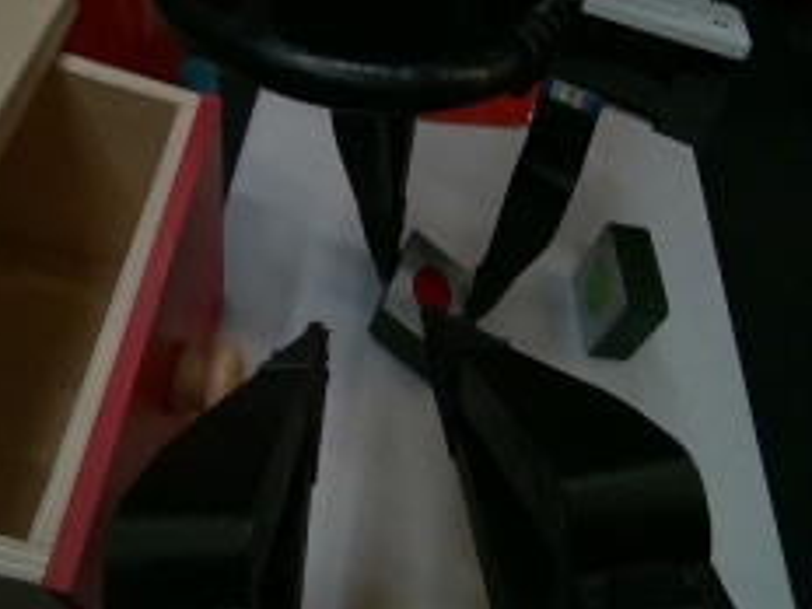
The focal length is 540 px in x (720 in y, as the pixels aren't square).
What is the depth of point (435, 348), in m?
0.133
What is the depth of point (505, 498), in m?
0.112
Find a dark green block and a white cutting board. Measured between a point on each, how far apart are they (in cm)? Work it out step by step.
Dark green block: pixel (624, 295), depth: about 23.7 cm
White cutting board: pixel (285, 225), depth: about 26.9 cm
Offset in the image plane: about 15.6 cm
Depth offset = 26.9 - 23.7 = 3.2 cm
Straight-line distance = sqrt(offset in the image plane^2 + depth offset^2) = sqrt(15.6^2 + 3.2^2) = 15.9 cm
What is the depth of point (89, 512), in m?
0.115
